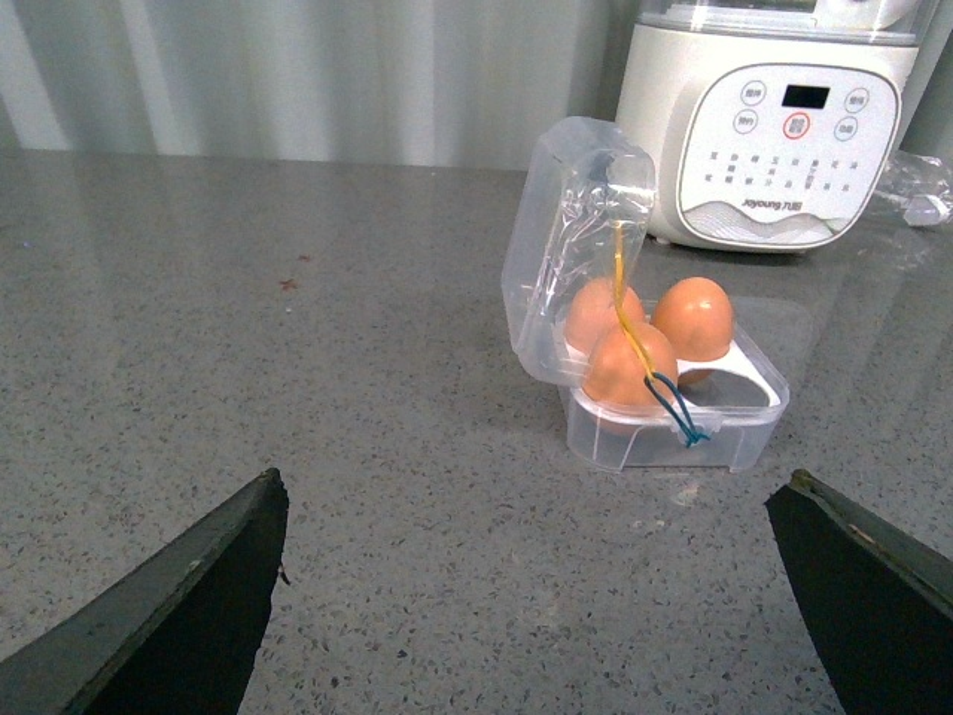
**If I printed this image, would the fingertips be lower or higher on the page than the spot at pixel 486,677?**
higher

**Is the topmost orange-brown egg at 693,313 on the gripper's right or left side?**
right

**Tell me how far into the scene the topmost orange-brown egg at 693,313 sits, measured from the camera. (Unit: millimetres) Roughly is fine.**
288 millimeters

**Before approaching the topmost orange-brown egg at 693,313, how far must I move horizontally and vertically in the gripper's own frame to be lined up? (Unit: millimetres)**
right 97 millimeters, then down 52 millimeters

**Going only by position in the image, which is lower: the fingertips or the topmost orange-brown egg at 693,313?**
the fingertips

